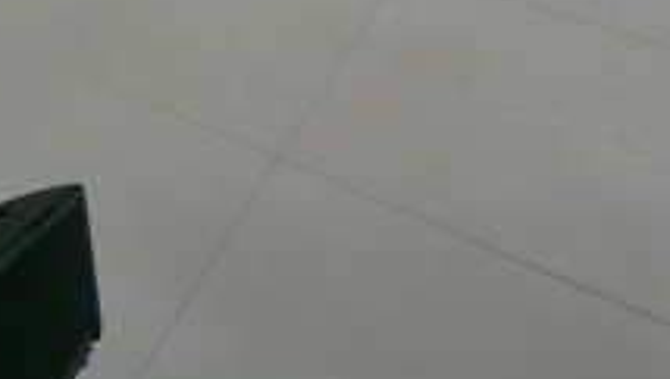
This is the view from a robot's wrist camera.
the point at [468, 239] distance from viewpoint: 20 cm
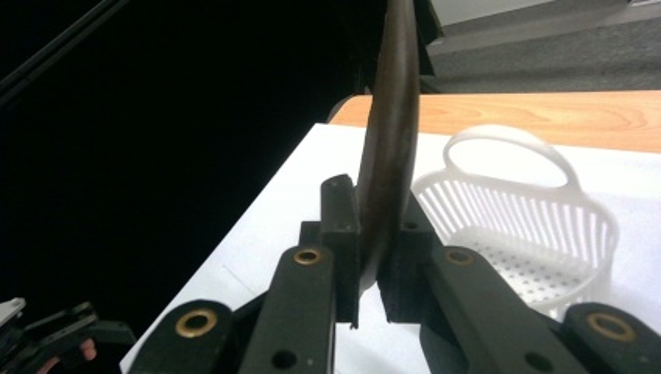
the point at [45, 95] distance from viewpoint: 87 cm
